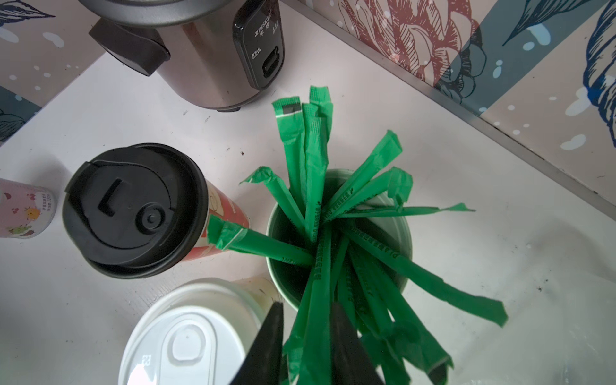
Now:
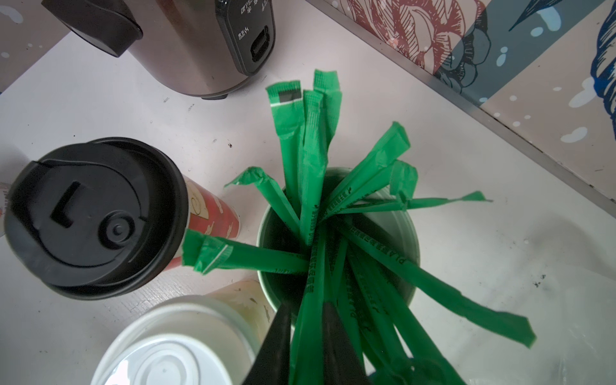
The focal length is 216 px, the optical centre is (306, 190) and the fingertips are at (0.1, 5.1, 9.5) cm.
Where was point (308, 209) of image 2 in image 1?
[311, 206]
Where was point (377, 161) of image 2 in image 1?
[375, 164]
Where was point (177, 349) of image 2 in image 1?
[199, 319]
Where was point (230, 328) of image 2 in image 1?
[242, 306]
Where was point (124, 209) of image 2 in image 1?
[156, 201]
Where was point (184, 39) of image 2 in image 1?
[204, 59]
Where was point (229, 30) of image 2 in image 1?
[244, 51]
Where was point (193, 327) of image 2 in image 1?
[211, 302]
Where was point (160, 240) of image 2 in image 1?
[184, 229]
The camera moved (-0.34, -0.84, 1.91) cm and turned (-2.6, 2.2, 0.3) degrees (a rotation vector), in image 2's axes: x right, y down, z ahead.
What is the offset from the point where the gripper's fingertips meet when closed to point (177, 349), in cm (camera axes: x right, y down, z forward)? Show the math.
Same point in image 1: (199, 319)
Lens distortion: small
With the camera's turn undone = (199, 319) rotated by (2.6, -2.2, -0.3) degrees = (192, 309)
Disparity in y = 309 - 349 = -40 px
Pixels from centre = 309 - 190 = 119 px
Depth = (focal length * move down - pixels from centre * move ahead) / disparity = (216 * (-0.84) - 119 * 1.91) / (-40) = (-181.44 - 227.29) / (-40) = -408.73 / (-40) = 10.2 cm
Right of the camera: about -6.1 cm
Down from the camera: about 7.0 cm
Offset = (right, down, depth) - fingertips = (-6.1, 7.0, 10.2) - (0.1, 5.1, 9.5) = (-6.2, 1.9, 0.7) cm
Would closing now pinch that exact spot? no
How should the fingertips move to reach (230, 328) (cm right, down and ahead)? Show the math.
Same point in image 1: (242, 306)
Lens distortion: small
With the camera's turn undone = (242, 306) rotated by (2.6, -2.2, -0.3) degrees = (235, 295)
Disparity in y = 295 - 328 = -33 px
Pixels from centre = 295 - 190 = 105 px
Depth = (focal length * move down - pixels from centre * move ahead) / disparity = (216 * (-0.84) - 105 * 1.91) / (-33) = (-181.44 - 200.55) / (-33) = -381.99 / (-33) = 11.6 cm
Right of the camera: about -4.1 cm
Down from the camera: about 6.9 cm
Offset = (right, down, depth) - fingertips = (-4.1, 6.9, 11.6) - (0.1, 5.1, 9.5) = (-4.2, 1.8, 2.1) cm
Would closing now pinch that exact spot? no
